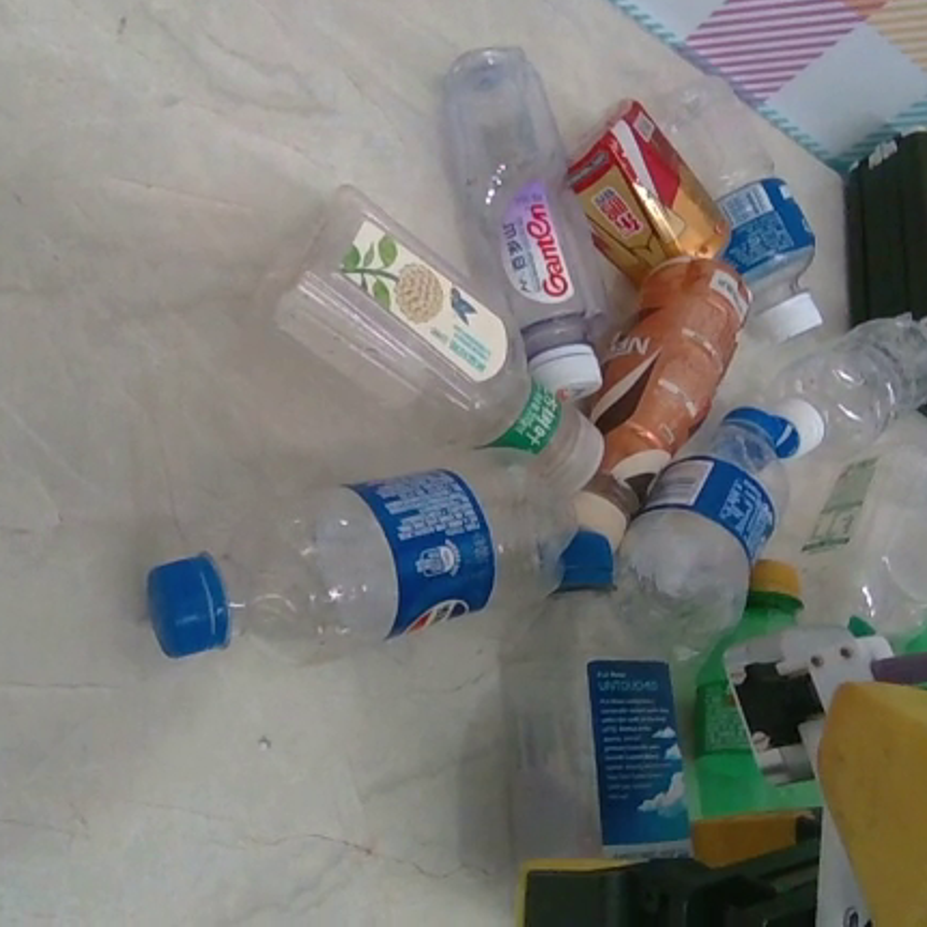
How far in front of the tool tip does the blue-capped bottle located at x=360, y=562 sit along the gripper's axis, ignoring sideways offset in m? Number only. Answer: 0.160
How far to the left or right of where the gripper is pointing is the blue-capped bottle located at x=360, y=562 in m? Number only. Use signs: + is left. Answer: 0.010
